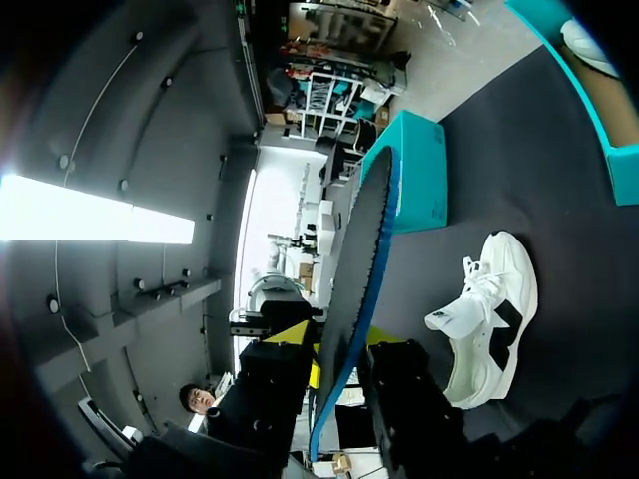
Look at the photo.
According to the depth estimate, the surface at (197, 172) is 3.24 metres from the camera.
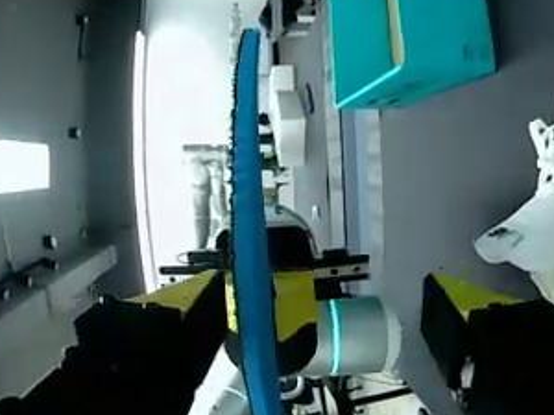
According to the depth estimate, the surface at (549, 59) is 0.32 metres from the camera.
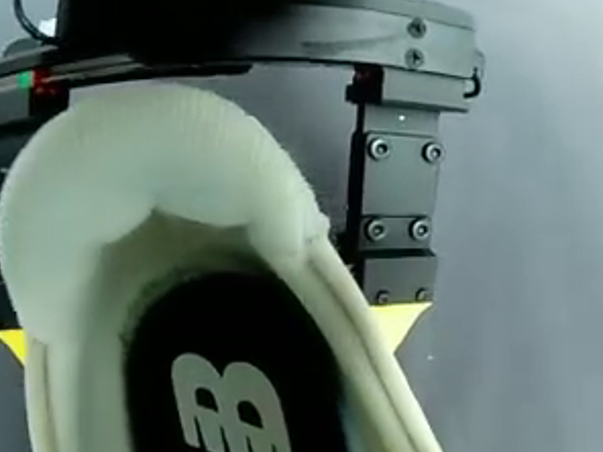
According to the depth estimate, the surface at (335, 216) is 0.17 metres from the camera.
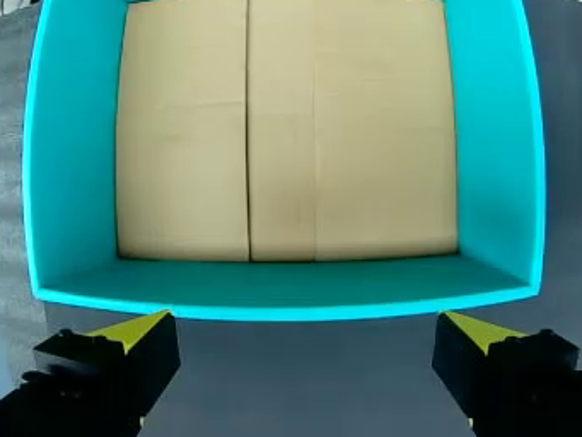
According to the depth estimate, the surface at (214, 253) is 0.35 metres from the camera.
